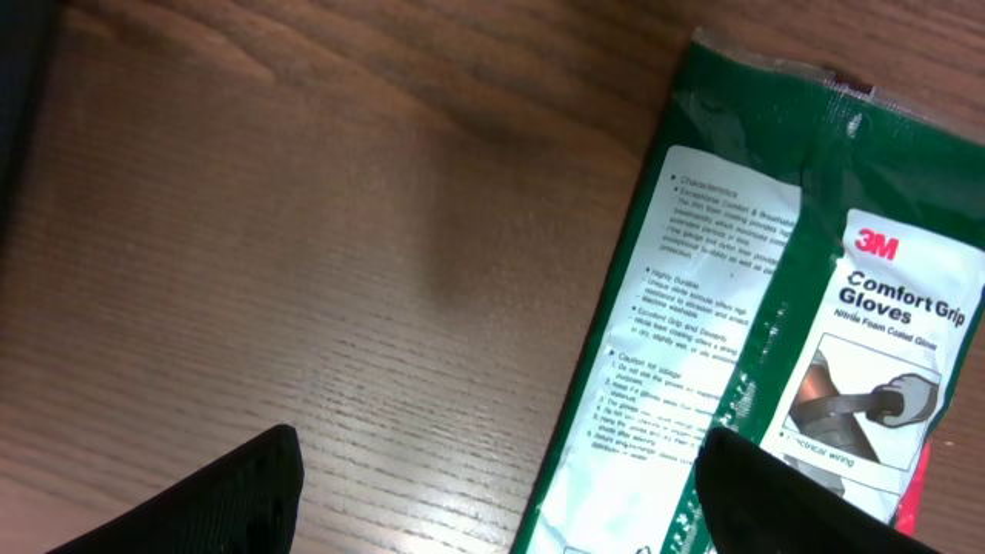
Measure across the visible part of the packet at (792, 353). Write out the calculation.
True span ≈ 13.2 cm
Edge pixels: (603, 288), (945, 406)
Span in the image = √((945 - 603)² + (406 - 288)²) = 362 px
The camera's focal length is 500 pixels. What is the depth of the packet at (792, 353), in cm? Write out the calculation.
Depth = focal length × true span / span in the image = 500 × 13.2 / 362 = 18.2 cm
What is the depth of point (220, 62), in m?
0.186
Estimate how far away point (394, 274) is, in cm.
19.4
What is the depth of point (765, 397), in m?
0.183
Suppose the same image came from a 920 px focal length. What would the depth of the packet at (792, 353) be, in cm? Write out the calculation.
Depth = focal length × true span / span in the image = 920 × 13.2 / 362 = 33.5 cm
